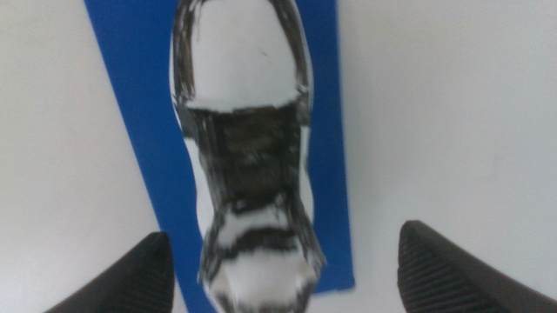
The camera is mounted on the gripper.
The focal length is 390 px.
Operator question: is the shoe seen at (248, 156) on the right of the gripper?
no

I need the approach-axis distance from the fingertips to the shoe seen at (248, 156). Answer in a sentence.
The approach depth from the fingertips to the shoe seen at (248, 156) is about 0.018 meters.

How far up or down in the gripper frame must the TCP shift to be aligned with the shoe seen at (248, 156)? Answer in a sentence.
In the wrist view, the vertical jog that puts the tool tip in line with the shoe seen at (248, 156) is 0.024 meters up.

